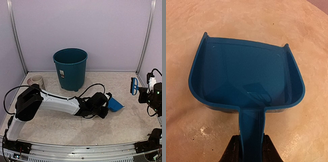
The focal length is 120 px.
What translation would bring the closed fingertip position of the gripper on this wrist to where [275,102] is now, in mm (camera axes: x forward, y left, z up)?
(30, -27, 28)

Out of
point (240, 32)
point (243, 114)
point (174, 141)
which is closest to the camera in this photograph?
point (243, 114)

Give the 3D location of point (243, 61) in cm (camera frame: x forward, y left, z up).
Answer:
(14.5, 0.4, 2.5)

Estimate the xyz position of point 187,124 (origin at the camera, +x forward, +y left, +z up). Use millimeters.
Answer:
(125, 72, -52)

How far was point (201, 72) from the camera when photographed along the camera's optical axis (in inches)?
4.83

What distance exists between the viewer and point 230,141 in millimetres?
81

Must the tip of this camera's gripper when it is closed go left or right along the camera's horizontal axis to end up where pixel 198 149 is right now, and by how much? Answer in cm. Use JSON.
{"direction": "left", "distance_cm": 5.9}

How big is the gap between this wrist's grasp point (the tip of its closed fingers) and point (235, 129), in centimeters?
4.0

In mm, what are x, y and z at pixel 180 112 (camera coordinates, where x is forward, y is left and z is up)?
(129, 84, -40)

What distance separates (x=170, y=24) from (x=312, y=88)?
28.1 centimetres

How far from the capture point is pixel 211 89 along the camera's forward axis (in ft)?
0.389

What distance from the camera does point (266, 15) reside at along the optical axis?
0.706 feet

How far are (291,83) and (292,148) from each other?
0.082 m

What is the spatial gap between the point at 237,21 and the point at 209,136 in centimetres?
18.9

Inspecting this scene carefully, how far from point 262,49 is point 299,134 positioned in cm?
12.4

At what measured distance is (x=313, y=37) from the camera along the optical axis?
0.207m

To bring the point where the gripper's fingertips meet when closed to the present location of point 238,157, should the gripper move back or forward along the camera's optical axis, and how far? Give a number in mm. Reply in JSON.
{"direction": "back", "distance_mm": 26}

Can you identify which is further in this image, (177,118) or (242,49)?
(242,49)

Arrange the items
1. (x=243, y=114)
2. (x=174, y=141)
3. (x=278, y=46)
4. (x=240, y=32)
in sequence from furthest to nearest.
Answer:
(x=240, y=32)
(x=278, y=46)
(x=174, y=141)
(x=243, y=114)

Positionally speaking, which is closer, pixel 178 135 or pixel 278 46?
pixel 178 135

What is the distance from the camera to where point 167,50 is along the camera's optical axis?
161mm

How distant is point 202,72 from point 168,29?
0.147 meters

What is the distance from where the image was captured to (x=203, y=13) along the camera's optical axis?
201 millimetres

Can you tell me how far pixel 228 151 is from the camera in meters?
0.069

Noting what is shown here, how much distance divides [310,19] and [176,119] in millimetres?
329

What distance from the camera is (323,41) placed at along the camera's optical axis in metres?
0.208

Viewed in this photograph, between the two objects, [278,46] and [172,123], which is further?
[278,46]
